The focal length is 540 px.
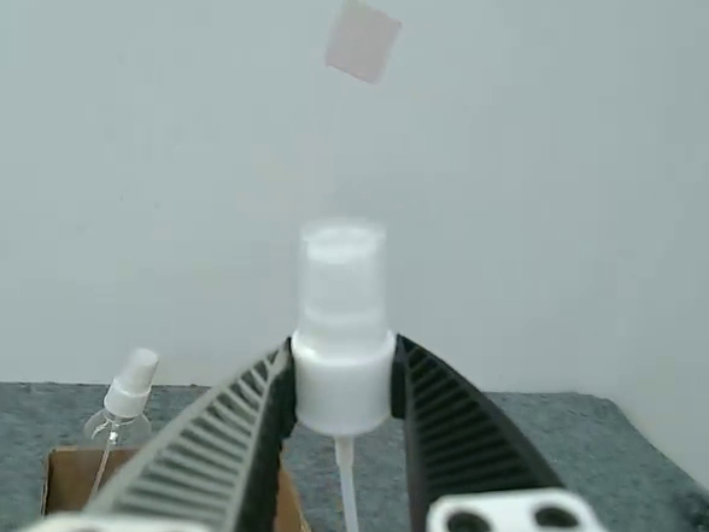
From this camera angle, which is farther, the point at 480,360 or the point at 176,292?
the point at 480,360

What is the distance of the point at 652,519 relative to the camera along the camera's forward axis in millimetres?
583

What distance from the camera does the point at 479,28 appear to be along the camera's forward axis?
48.7 centimetres

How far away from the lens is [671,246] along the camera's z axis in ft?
2.333

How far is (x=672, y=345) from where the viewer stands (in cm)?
71.7

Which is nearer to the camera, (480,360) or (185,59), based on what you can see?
(185,59)

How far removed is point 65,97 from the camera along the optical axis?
1.378ft

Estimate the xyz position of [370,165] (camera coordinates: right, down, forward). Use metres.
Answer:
(0.016, -0.097, 0.527)

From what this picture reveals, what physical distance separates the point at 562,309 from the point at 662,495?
0.790ft

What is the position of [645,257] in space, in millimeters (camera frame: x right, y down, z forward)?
(382, -11, 707)

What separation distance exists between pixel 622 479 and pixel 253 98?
584 millimetres

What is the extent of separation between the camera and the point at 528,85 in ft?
1.751

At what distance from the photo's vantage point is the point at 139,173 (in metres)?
0.466

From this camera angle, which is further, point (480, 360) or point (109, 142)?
point (480, 360)

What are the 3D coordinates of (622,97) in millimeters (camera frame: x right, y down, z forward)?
(286, -180, 574)

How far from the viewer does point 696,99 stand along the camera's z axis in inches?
23.80

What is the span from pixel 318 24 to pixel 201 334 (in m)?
0.317

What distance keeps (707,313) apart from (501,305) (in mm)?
260

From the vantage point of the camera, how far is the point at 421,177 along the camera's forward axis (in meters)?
0.552

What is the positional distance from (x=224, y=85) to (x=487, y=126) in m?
0.258

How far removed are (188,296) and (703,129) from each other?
2.004 ft
